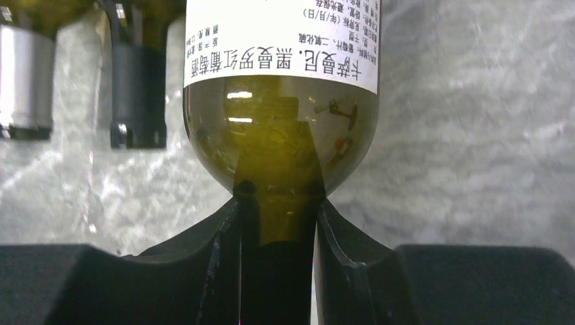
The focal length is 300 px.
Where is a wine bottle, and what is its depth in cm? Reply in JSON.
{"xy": [280, 66], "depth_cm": 8.3}
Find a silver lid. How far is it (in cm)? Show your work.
Pixel: (26, 49)
Edges: (27, 30), (27, 139)
Size in pixels = 139 - 30 = 109 px
True size ~ 6.9 cm
Depth = focal length * true size / size in pixels = 300 * 6.9 / 109 = 19.0 cm
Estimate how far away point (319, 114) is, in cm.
8.7
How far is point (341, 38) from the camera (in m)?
0.087
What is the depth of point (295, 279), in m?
0.105
